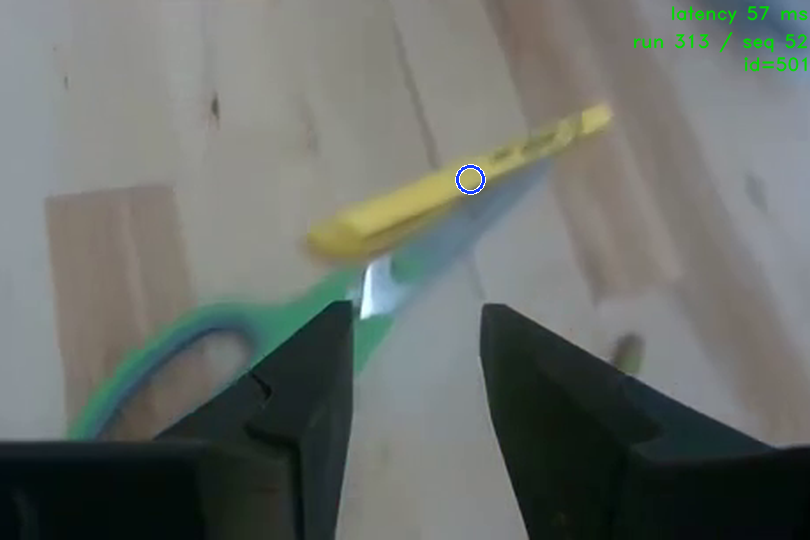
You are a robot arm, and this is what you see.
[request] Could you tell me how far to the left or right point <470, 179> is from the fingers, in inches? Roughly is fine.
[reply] 1 to the right
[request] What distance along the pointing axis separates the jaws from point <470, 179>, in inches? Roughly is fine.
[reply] 4
